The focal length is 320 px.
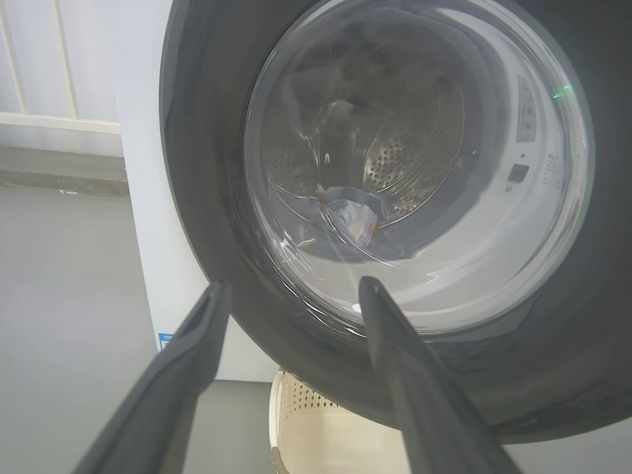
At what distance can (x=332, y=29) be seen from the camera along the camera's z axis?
338mm

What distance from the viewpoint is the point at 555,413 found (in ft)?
0.867

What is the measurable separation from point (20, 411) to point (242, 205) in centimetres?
54.0

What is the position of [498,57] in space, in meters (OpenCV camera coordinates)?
(0.203, -0.200, 0.361)

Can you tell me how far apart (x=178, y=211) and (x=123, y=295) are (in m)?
0.501

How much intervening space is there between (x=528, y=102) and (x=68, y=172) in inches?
51.22

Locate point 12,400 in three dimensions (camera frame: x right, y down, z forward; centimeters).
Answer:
(-52.8, 28.4, 50.2)

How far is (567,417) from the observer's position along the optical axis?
25.4 cm

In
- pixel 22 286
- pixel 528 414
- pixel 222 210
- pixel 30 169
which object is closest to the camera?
pixel 528 414

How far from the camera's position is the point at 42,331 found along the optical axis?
0.633 metres

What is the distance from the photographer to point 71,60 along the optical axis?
972 mm

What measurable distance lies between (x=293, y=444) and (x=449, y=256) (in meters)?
0.410

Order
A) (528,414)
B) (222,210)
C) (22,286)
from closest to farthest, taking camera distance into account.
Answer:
1. (528,414)
2. (222,210)
3. (22,286)

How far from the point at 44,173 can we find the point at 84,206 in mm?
169

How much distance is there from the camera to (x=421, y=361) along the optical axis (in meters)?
0.072

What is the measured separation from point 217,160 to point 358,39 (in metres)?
0.203

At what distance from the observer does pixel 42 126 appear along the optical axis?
108.2cm

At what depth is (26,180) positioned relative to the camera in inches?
41.59

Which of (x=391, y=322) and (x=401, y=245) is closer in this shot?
(x=391, y=322)

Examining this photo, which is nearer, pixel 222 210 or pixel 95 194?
pixel 222 210

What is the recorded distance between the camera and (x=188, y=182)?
1.213 feet

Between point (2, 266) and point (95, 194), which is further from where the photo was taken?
point (95, 194)

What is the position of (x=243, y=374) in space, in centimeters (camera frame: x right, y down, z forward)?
(-13.4, 25.8, 58.1)
